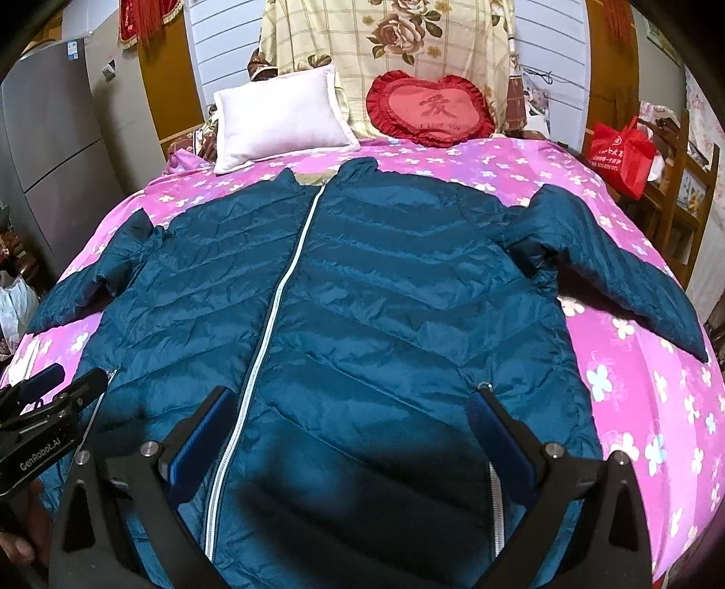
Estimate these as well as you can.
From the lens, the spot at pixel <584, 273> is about 8.3 inches away.
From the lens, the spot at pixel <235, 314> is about 9.7 inches away.
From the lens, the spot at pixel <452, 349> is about 7.8 inches away.
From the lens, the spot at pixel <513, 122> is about 26.7 inches away.
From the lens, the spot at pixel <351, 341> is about 8.1 inches away.
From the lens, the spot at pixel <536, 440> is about 2.6 inches away.
